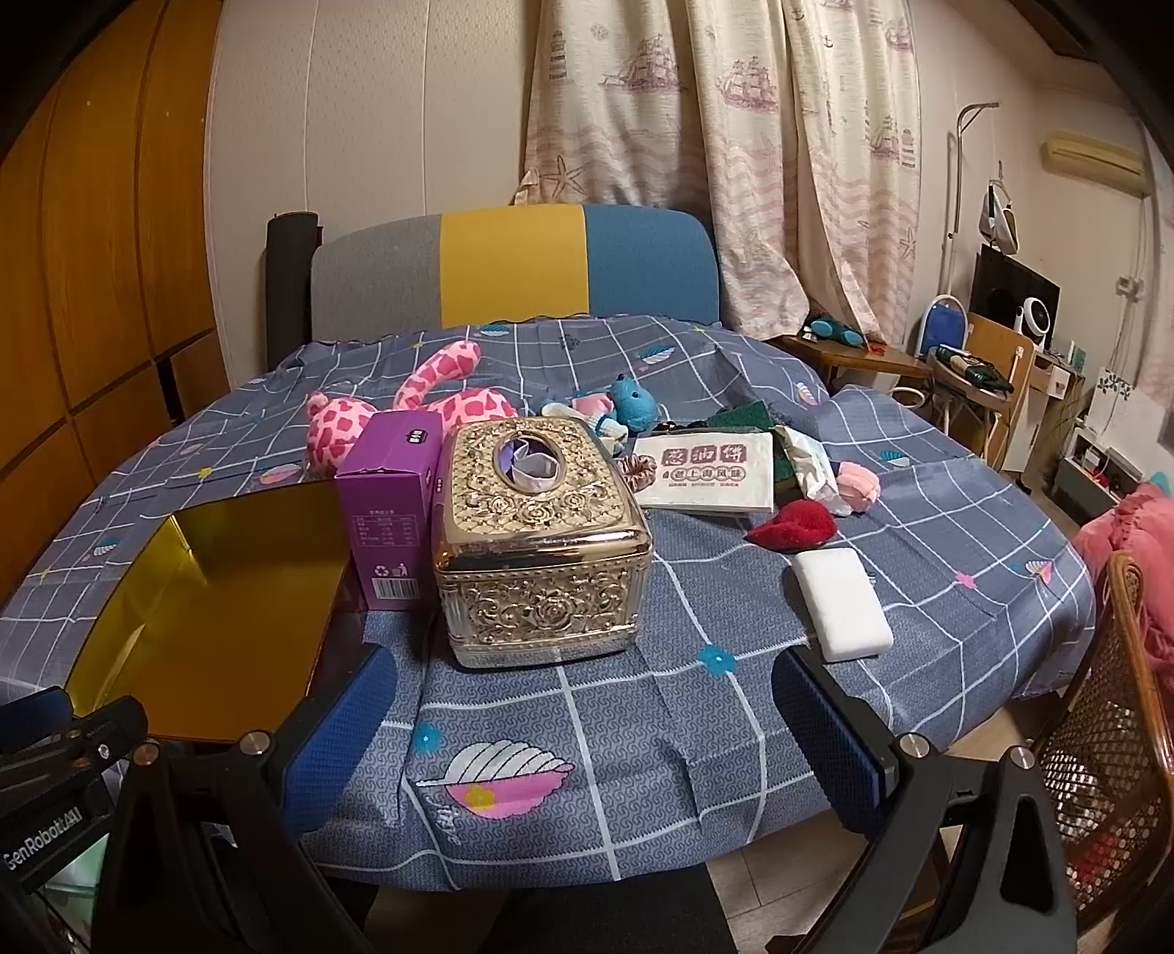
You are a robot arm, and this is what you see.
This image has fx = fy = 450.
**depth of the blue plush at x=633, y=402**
54.6cm.

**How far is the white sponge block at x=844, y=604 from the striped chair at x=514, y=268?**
104.8cm.

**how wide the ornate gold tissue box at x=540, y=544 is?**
11.3cm.

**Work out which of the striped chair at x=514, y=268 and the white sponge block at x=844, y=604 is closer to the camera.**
The white sponge block.

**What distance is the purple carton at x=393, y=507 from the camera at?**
26.4cm.

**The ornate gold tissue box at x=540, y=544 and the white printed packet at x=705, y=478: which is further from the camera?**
The white printed packet.

